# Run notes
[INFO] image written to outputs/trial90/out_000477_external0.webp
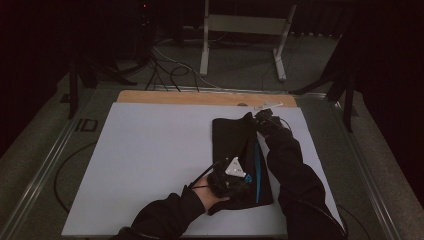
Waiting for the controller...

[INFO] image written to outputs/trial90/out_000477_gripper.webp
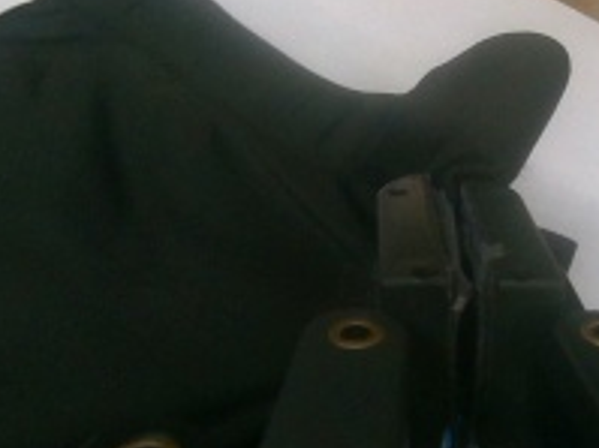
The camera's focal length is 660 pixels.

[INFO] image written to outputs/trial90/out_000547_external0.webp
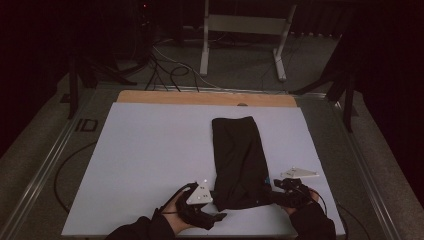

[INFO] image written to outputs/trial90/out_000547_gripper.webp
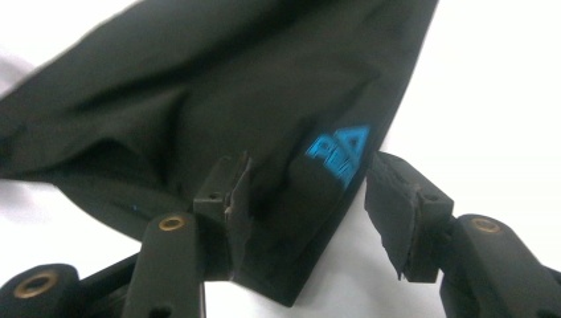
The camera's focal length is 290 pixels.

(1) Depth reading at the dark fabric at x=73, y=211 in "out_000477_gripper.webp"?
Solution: Maybe 18.2 cm.
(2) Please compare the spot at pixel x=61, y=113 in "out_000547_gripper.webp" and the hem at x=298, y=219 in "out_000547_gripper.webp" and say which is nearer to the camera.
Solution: It looks like the hem at x=298, y=219 in "out_000547_gripper.webp" is nearer.
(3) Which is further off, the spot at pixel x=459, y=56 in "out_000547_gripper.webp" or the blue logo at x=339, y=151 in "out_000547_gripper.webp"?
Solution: It's the spot at pixel x=459, y=56 in "out_000547_gripper.webp".
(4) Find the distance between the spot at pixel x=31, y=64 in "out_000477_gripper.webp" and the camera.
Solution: I'd say 20.1 cm.
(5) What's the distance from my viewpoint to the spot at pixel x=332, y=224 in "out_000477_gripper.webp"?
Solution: Approximately 17.6 cm.
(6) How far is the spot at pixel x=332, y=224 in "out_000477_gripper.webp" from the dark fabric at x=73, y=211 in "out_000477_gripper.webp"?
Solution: It's about 6.9 cm.
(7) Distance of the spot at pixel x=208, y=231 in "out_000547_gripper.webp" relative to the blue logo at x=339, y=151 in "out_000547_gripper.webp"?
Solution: About 7.0 cm.
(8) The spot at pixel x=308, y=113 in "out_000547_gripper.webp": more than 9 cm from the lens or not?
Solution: Yes.
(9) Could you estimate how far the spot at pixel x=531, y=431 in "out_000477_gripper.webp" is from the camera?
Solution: 7.7 cm or so.
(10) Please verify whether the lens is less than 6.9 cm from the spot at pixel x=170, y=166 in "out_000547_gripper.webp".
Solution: No.
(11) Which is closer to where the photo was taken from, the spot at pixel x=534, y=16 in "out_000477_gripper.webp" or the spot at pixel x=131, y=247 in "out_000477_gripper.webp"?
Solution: The spot at pixel x=131, y=247 in "out_000477_gripper.webp", it seems.
